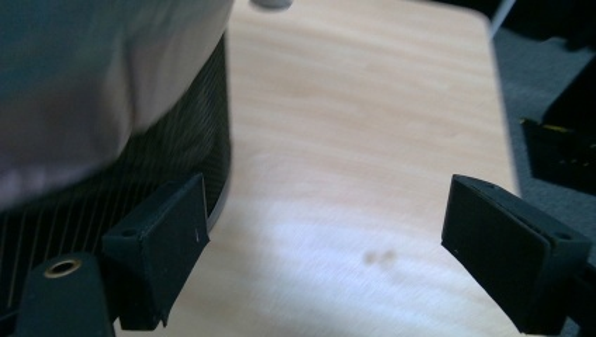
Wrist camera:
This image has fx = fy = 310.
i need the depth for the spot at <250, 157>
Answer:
208 millimetres
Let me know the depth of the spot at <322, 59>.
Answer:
286 millimetres
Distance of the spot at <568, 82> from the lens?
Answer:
1430 millimetres
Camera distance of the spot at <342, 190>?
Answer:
197 millimetres
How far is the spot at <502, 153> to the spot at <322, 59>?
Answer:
169 millimetres
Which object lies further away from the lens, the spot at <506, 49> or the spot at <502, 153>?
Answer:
the spot at <506, 49>
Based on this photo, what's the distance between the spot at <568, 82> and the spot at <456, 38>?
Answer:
1581 millimetres
